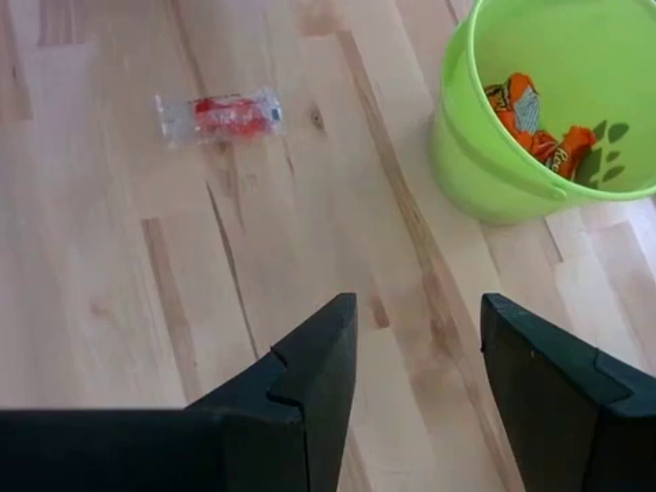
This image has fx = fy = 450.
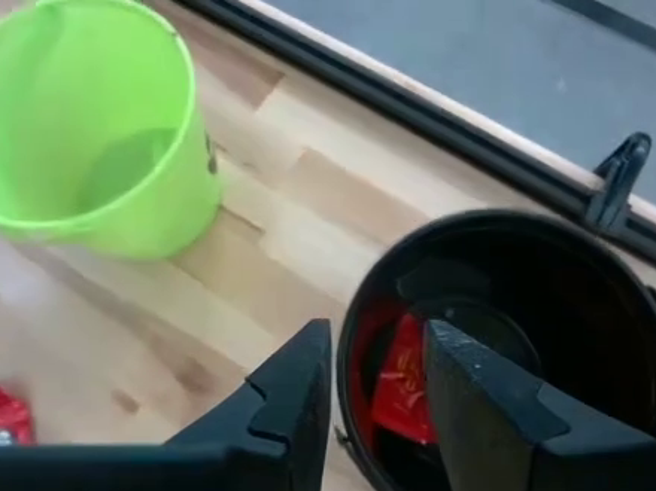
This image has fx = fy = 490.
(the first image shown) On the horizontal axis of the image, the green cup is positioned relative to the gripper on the right.
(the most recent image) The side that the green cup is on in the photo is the left.
